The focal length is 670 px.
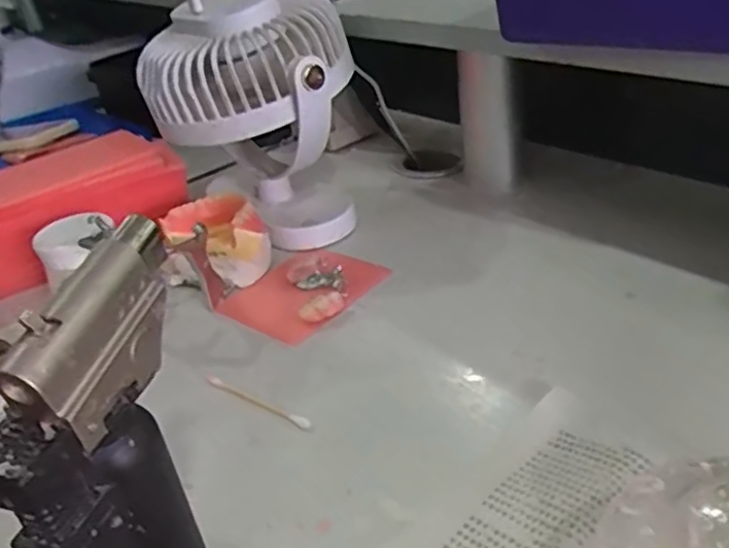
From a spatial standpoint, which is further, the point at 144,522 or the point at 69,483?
the point at 144,522

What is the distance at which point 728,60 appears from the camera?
310 mm

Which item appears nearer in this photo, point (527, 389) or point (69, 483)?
point (69, 483)

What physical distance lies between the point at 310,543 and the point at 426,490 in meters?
0.053

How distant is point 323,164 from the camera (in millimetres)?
610

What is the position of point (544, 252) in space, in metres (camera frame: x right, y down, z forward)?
(0.119, -0.014, 0.444)

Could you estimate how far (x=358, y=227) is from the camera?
1.675ft

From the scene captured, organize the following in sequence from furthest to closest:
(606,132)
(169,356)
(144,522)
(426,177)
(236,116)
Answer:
(426,177), (606,132), (236,116), (169,356), (144,522)

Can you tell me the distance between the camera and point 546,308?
0.397 m

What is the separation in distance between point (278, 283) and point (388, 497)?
19.3 centimetres

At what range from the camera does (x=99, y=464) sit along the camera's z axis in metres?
0.169

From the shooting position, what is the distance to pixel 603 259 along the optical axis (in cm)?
42.9

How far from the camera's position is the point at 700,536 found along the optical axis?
7.08 inches

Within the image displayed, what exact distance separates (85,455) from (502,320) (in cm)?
27.3

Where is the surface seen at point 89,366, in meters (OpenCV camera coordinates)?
(-0.067, 0.022, 0.162)

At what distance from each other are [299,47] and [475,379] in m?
0.244

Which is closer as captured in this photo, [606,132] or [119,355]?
[119,355]

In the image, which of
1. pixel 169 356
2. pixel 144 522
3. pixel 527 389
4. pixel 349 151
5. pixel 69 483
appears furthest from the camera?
pixel 349 151

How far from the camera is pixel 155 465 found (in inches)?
7.44

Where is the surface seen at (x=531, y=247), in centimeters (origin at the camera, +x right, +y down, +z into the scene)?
(11.3, -1.8, 45.3)

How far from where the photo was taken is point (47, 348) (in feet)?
0.509

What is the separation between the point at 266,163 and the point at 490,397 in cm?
33.8

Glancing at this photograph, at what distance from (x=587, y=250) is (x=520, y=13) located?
0.159 meters
